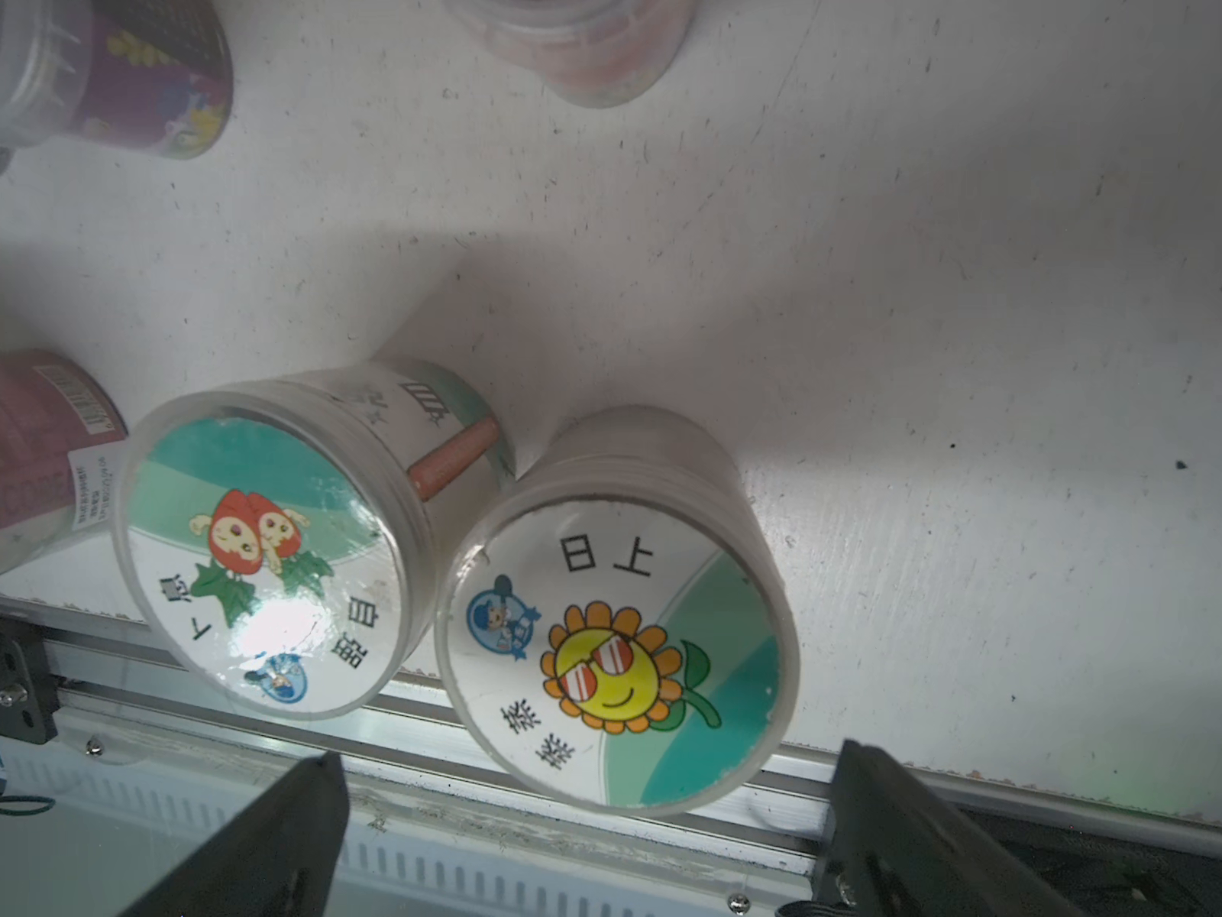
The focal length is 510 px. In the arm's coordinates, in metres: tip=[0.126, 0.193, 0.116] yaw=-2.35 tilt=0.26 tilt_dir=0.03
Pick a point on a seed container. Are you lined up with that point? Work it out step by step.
Seed container: pixel (616, 626)
Going straight down, the gripper lands at: (572, 728)
Gap right in the picture ≈ 0.009 m
Gap up in the picture ≈ 0.023 m
Picture right, in the arm's axes = (cos(yaw), sin(yaw)) = (cos(-2.35), sin(-2.35)) = (-0.703, -0.711)
Picture up, in the arm's axes = (-sin(yaw), cos(yaw)) = (0.711, -0.703)
Move = gap right * picture right + gap up * picture up = 0.009 * (-0.703, -0.711) + 0.023 * (0.711, -0.703) = (0.010, -0.023) m
New position = tip + move = (0.126, 0.193) + (0.010, -0.023) = (0.136, 0.170) m
Length of the move = sqrt(0.010^2 + (-0.023)^2) = 0.025 m
Lined up (within 0.02 m)? 0.025 >= 0.02, so no
